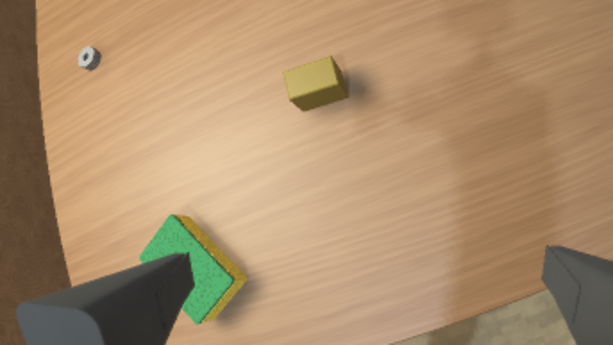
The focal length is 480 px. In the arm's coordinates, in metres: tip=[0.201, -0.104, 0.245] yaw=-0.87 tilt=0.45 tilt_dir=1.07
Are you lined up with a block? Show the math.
Block: pixel (315, 84)
Going straight down, the gripper lands at: (422, 249)
Gap right in the picture ≈ -0.089 m
Gap up in the picture ≈ 0.149 m
Picture right, in the arm's axes = (cos(yaw), sin(yaw)) = (cos(-0.87), sin(-0.87)) = (0.645, -0.764)
Picture up, in the arm's axes = (-sin(yaw), cos(yaw)) = (0.764, 0.645)
Move = gap right × picture right + gap up × picture up = -0.089 × (0.645, -0.764) + 0.149 × (0.764, 0.645) = (0.056, 0.164) m
New position = tip + move = (0.201, -0.104) + (0.056, 0.164) = (0.257, 0.060) m
Distance to move = √(0.056² + 0.164²) = 0.173 m
Lined up (within 0.02 m)? 0.173 ≥ 0.02, so no
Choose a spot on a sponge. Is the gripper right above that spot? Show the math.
Sponge: pixel (206, 265)
Going straight down, the gripper lands at: (422, 249)
Gap right in the picture ≈ -0.200 m
Gap up in the picture ≈ -0.014 m
Picture right, in the arm's axes = (cos(yaw), sin(yaw)) = (cos(-0.87), sin(-0.87)) = (0.645, -0.764)
Picture up, in the arm's axes = (-sin(yaw), cos(yaw)) = (0.764, 0.645)
Move = gap right × picture right + gap up × picture up = -0.200 × (0.645, -0.764) + (-0.014) × (0.764, 0.645) = (-0.140, 0.144) m
New position = tip + move = (0.201, -0.104) + (-0.140, 0.144) = (0.061, 0.040) m
Distance to move = √((-0.140)² + 0.144²) = 0.201 m
Lined up (within 0.02 m)? 0.201 ≥ 0.02, so no
